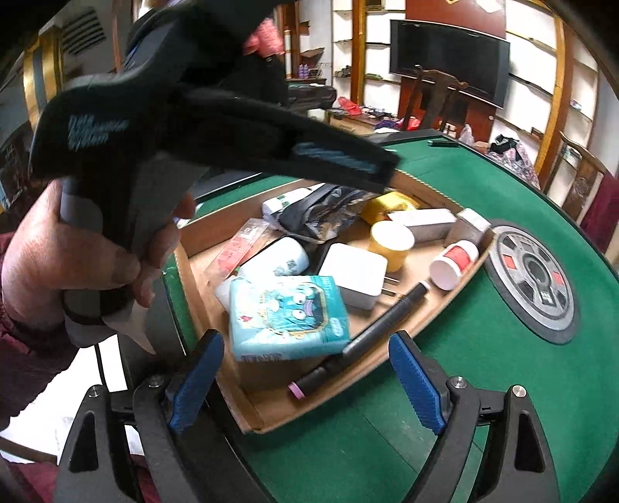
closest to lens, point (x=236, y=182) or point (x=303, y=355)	point (x=303, y=355)
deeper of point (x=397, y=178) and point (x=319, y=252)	point (x=397, y=178)
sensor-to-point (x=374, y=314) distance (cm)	17.5
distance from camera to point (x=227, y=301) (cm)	14.9
